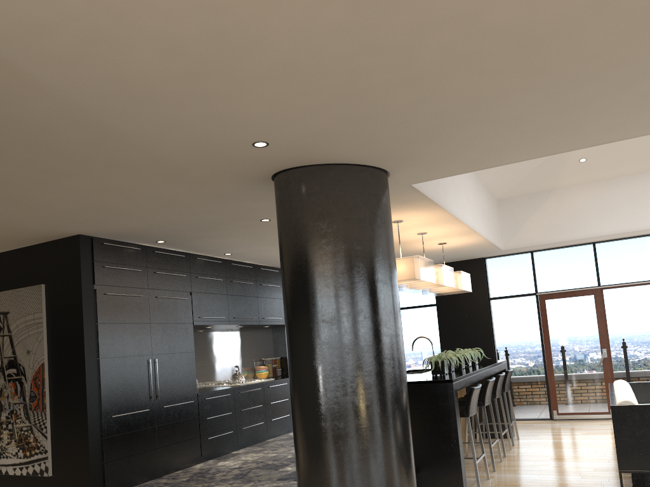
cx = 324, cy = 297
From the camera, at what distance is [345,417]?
149 inches

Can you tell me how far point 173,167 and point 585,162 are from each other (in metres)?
6.27

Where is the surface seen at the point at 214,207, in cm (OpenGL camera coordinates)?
(-96, 78, -483)

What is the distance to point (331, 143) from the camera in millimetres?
3553

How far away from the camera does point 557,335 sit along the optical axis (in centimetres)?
890

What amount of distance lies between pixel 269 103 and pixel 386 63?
2.16 feet

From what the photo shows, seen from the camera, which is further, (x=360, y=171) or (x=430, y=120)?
(x=360, y=171)

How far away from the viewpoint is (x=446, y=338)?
967 cm

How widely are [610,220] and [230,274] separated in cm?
553

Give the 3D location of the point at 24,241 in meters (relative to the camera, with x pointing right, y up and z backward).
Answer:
(-2.96, 0.55, -5.52)

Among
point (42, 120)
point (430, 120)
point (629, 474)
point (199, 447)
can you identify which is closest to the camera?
point (42, 120)

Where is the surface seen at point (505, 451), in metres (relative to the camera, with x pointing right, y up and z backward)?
(2.22, -1.90, -6.89)

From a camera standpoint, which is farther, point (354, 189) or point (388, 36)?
point (354, 189)

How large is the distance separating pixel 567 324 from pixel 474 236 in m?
2.70

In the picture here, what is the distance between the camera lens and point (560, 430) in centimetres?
799

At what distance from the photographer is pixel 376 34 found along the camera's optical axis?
2338 millimetres

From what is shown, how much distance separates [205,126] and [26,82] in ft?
3.01

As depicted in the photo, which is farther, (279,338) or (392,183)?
(279,338)

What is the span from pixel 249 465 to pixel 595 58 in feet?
16.8

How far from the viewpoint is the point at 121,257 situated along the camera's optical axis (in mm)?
5817

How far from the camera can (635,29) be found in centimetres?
247

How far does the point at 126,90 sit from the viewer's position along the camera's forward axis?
2.64 m

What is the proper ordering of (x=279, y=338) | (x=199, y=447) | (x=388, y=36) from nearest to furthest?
1. (x=388, y=36)
2. (x=199, y=447)
3. (x=279, y=338)
